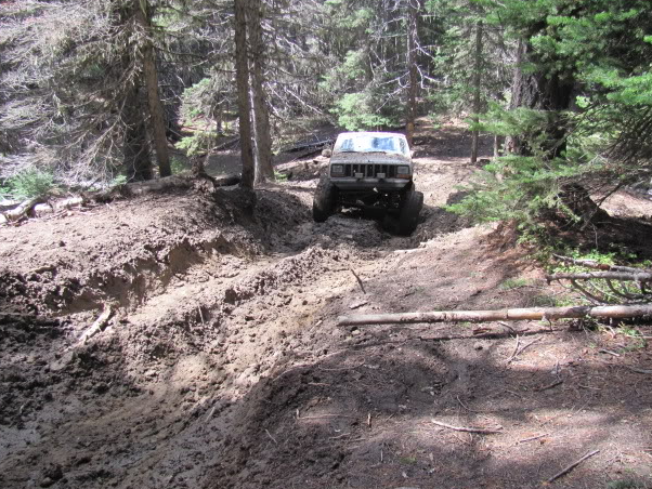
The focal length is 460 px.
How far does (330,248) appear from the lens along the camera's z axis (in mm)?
9617

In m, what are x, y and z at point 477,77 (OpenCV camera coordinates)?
(6.01, -6.65, 18.05)

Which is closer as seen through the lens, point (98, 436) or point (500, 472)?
point (500, 472)

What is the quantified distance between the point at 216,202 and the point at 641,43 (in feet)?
25.8

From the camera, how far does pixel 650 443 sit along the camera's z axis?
9.42 ft

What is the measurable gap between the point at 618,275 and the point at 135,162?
1212 cm

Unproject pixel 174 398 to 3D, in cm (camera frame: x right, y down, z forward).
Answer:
(-185, 189, 561)

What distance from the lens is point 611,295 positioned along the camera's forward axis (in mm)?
4773

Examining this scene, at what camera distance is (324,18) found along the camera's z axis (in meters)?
18.5

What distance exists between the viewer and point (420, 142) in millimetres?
27041

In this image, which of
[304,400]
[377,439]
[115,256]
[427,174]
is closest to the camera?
[377,439]

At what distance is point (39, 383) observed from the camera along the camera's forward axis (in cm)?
557

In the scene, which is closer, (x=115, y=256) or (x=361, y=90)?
(x=115, y=256)

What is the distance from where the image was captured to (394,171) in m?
10.5

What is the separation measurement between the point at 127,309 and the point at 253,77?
436 inches

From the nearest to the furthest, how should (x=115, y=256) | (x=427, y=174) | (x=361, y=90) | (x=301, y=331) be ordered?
(x=301, y=331) → (x=115, y=256) → (x=427, y=174) → (x=361, y=90)

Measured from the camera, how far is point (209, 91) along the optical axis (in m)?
16.1

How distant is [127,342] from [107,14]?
8.38 m

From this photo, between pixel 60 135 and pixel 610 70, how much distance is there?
1345 centimetres

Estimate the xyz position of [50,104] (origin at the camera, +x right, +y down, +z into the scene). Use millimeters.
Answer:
(-7641, -3890, 12705)

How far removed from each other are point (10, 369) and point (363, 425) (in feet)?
14.8

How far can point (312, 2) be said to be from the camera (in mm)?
17983

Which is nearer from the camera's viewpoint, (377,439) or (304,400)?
(377,439)
